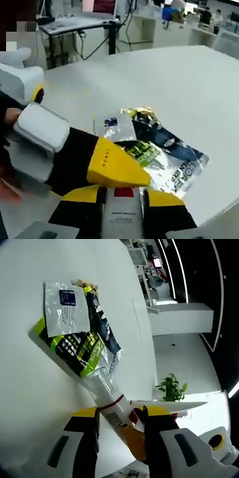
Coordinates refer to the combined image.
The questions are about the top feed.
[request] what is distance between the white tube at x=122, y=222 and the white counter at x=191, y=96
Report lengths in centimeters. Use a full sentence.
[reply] The distance separating the white tube at x=122, y=222 and the white counter at x=191, y=96 is roughly 34.6 cm.
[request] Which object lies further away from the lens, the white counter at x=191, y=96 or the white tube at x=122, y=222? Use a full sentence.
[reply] Of the white counter at x=191, y=96 and the white tube at x=122, y=222, the one sitting further away is the white counter.
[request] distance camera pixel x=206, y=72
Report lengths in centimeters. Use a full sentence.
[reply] In this image, the depth of pixel x=206, y=72 is roughly 49.0 cm.
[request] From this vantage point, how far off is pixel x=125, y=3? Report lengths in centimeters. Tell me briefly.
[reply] Measured from the camera, pixel x=125, y=3 is 48.7 cm away.
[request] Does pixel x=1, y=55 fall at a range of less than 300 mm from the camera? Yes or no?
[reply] yes
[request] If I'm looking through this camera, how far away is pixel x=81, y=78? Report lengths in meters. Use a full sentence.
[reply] The estimated depth of pixel x=81, y=78 from the camera is 0.408 m.
